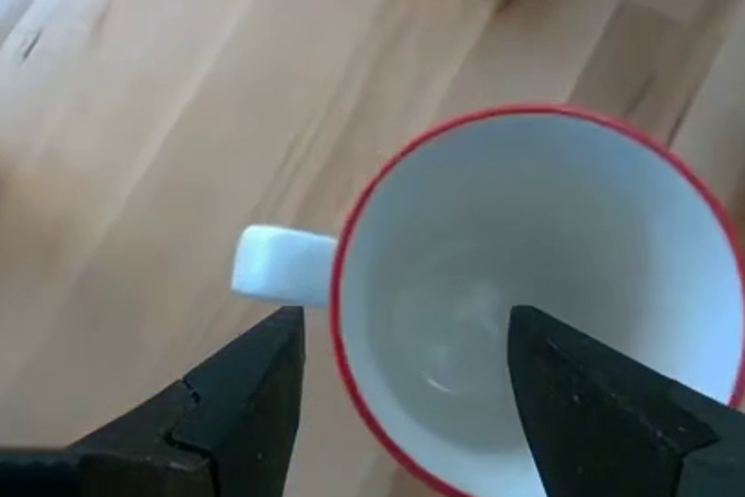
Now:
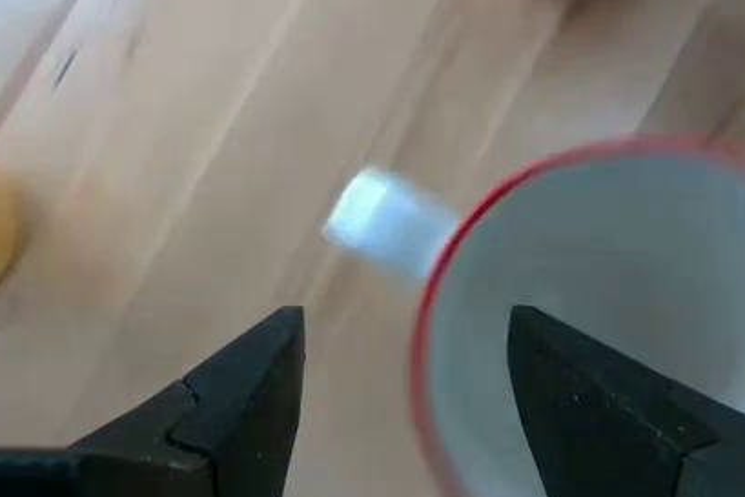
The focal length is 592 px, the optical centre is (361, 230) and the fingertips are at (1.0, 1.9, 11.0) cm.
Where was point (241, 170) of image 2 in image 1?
[196, 143]
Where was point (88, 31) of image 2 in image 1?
[56, 11]
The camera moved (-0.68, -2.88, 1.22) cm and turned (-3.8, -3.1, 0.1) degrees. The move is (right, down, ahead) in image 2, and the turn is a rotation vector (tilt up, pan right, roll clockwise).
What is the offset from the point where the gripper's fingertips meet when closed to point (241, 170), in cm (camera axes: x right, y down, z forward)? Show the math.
In image 1: (196, 143)
Lens distortion: small
Without the rotation = (196, 143) rotated by (3.8, 3.1, -0.1) degrees = (228, 104)
Disparity in y = 104 - 170 = -66 px
Pixels from centre = 104 - 230 = -126 px
Depth = (focal length * move down - pixels from centre * move ahead) / disparity = (592 * (-2.88) - (-126) * 1.22) / (-66) = (-1704.96 - (-153.72)) / (-66) = -1551.24 / (-66) = 23.5 cm
Right of the camera = (x - centre x) * depth / focal length = (241 - 361) * 23.5 / 592 = -4.8 cm
Down from the camera = (y - centre y) * depth / focal length = (170 - 230) * 23.5 / 592 = -2.4 cm
From the fingertips = (right, down, depth) - fingertips = (-4.8, -2.4, 23.5) - (1.0, 1.9, 11.0) = (-5.8, -4.3, 12.5) cm
Would closing now pinch that exact spot? no
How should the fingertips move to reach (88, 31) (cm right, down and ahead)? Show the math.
In image 1: (56, 11)
Lens distortion: small
Without the rotation = (56, 11) rotated by (3.8, 3.1, -0.1) degrees = (88, -28)
Disparity in y = -28 - 31 = -59 px
Pixels from centre = -28 - 230 = -258 px
Depth = (focal length * move down - pixels from centre * move ahead) / disparity = (592 * (-2.88) - (-258) * 1.22) / (-59) = (-1704.96 - (-314.76)) / (-59) = -1390.2 / (-59) = 23.6 cm
Right of the camera = (x - centre x) * depth / focal length = (88 - 361) * 23.6 / 592 = -10.9 cm
Down from the camera = (y - centre y) * depth / focal length = (31 - 230) * 23.6 / 592 = -7.9 cm
From the fingertips = (right, down, depth) - fingertips = (-10.9, -7.9, 23.6) - (1.0, 1.9, 11.0) = (-11.9, -9.8, 12.6) cm
Would closing now pinch that exact spot? no
